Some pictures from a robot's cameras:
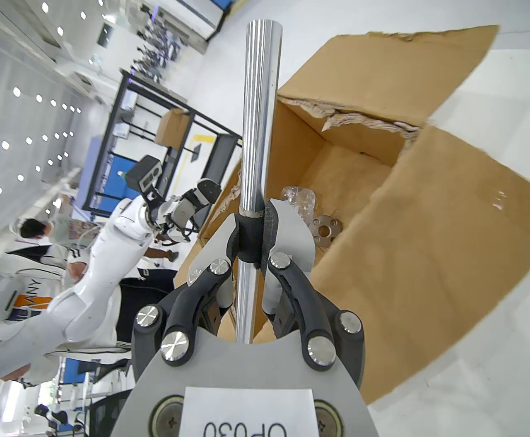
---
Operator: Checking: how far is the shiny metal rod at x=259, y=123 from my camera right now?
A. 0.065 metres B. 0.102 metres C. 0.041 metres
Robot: B. 0.102 metres
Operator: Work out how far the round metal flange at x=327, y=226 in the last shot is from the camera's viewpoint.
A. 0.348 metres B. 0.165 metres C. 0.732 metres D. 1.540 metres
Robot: A. 0.348 metres
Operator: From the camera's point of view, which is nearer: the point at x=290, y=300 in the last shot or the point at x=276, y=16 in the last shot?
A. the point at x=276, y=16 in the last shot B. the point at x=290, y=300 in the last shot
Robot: B. the point at x=290, y=300 in the last shot
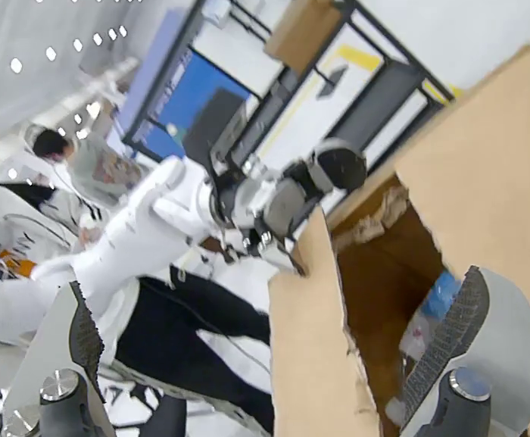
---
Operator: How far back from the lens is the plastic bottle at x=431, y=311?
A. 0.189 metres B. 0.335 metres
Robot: B. 0.335 metres
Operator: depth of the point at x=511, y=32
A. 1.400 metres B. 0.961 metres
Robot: A. 1.400 metres
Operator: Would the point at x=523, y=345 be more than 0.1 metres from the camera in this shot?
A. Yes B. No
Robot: B. No
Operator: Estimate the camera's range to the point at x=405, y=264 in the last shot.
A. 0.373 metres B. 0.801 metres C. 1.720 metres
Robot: A. 0.373 metres
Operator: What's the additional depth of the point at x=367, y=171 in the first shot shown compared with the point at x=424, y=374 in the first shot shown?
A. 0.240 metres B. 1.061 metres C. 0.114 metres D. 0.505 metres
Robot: C. 0.114 metres
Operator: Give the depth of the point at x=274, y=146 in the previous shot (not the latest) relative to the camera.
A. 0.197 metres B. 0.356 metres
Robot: B. 0.356 metres
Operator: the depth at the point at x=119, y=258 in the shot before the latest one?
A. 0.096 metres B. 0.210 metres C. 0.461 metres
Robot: C. 0.461 metres
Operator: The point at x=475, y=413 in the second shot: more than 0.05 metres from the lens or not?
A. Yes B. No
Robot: A. Yes
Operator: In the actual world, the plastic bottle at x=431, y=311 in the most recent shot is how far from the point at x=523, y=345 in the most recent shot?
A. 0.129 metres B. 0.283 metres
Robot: B. 0.283 metres
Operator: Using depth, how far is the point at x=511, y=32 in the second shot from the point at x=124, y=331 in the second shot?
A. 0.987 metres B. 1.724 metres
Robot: B. 1.724 metres
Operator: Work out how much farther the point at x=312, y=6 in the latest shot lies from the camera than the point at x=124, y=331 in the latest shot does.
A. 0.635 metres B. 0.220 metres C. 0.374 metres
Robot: B. 0.220 metres
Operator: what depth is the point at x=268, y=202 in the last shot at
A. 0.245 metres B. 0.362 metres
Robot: B. 0.362 metres
